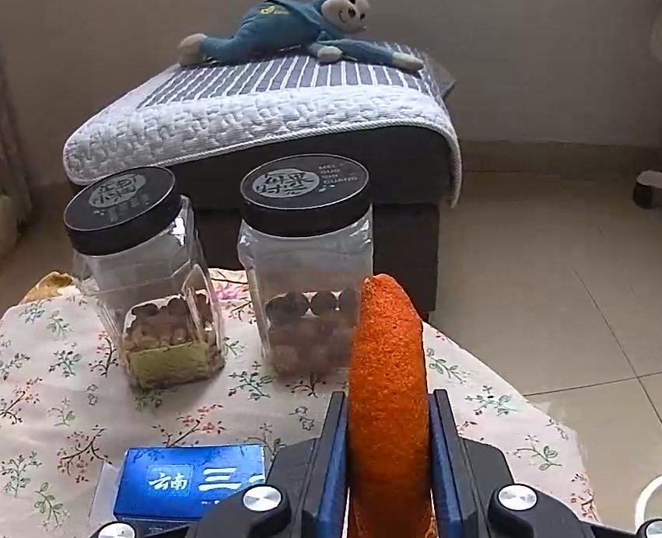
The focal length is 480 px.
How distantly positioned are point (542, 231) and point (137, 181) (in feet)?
2.96

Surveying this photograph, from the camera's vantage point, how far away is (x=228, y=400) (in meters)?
0.37

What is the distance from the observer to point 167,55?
1067 millimetres

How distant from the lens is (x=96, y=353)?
0.42 meters

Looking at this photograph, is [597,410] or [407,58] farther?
[407,58]

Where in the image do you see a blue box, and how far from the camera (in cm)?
(189, 484), 27.3 cm

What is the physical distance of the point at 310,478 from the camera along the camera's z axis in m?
0.09

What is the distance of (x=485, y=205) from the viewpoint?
1.10 m

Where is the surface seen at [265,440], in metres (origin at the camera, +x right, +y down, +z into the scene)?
(-0.051, 0.126, 0.340)

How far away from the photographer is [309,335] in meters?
0.37

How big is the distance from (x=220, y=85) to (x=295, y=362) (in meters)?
0.49

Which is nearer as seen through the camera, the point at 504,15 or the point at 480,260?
the point at 480,260

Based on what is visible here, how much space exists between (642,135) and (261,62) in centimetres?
110.4

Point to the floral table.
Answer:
(10, 476)

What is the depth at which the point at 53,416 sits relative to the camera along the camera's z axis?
1.210ft

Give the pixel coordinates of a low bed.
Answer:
(259, 119)

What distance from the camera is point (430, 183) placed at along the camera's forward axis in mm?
603

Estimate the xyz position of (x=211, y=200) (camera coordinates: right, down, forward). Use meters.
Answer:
(-0.164, -0.093, 0.635)

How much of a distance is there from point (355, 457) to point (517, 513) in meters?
0.04
